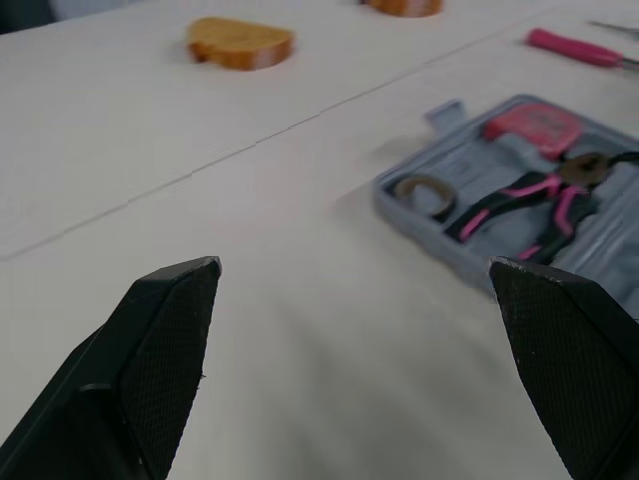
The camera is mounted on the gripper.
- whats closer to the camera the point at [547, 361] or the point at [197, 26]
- Should be the point at [547, 361].
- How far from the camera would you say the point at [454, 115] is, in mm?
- Roughly 305 millimetres from the viewpoint.
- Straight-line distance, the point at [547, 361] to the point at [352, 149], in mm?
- ~260 millimetres
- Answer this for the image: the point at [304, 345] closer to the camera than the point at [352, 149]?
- Yep.
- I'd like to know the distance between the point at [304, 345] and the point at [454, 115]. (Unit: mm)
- Best guess: 215 millimetres.
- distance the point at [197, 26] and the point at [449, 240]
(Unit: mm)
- Somewhere around 387 millimetres.
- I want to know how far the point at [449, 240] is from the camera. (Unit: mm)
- I'd estimate 228 millimetres.
